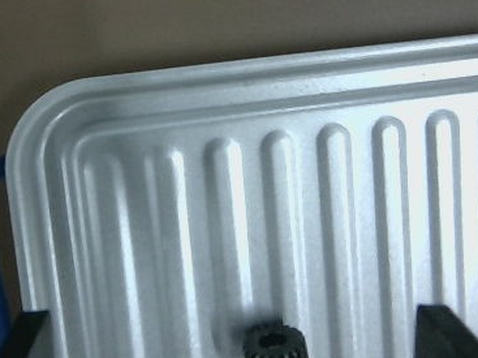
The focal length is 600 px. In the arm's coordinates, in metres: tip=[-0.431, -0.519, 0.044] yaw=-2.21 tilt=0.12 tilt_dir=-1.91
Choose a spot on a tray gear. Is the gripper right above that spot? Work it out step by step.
Tray gear: pixel (275, 353)
Spot straight below the gripper: (204, 266)
Error right in the picture: about 0.021 m
Error up in the picture: about -0.025 m
Picture right, in the arm's axes = (cos(yaw), sin(yaw)) = (cos(-2.21), sin(-2.21)) = (-0.597, -0.803)
Picture up, in the arm's axes = (-sin(yaw), cos(yaw)) = (0.803, -0.597)
Move = error right * picture right + error up * picture up = 0.021 * (-0.597, -0.803) + (-0.025) * (0.803, -0.597) = (-0.033, -0.002) m
New position = tip + move = (-0.431, -0.519) + (-0.033, -0.002) = (-0.464, -0.521) m
Distance to move = sqrt((-0.033)^2 + (-0.002)^2) = 0.033 m
Lined up (within 0.02 m)? 0.033 >= 0.02, so no
